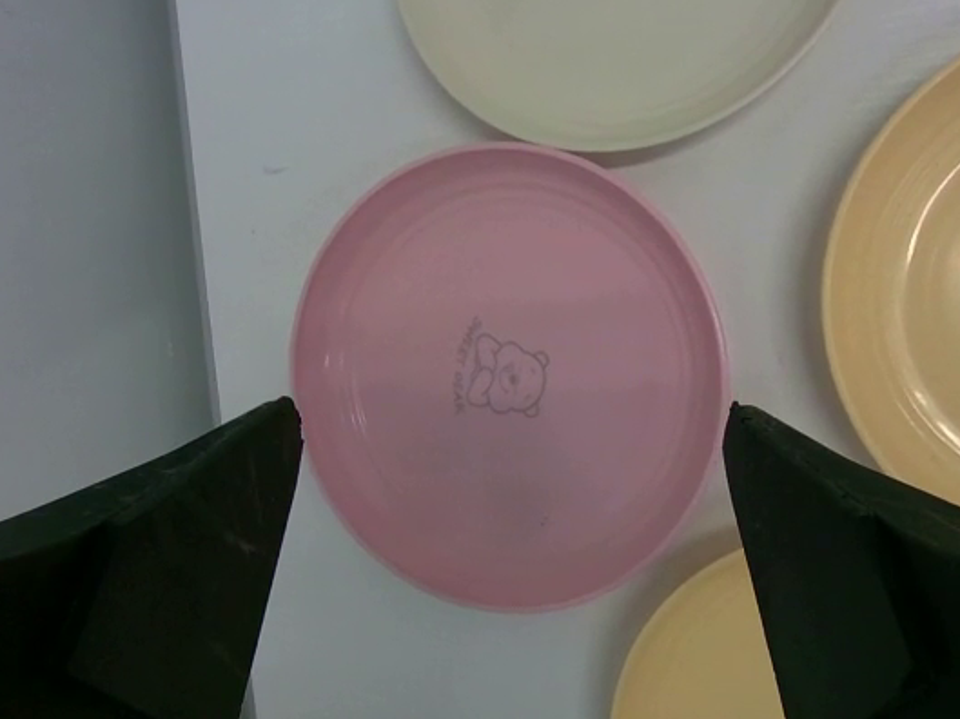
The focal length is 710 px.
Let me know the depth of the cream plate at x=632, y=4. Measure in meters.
0.295 meters
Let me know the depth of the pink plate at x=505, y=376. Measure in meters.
0.319 meters
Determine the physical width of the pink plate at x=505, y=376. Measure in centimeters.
19.6 centimeters
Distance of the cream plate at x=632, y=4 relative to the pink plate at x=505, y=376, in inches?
6.6 inches
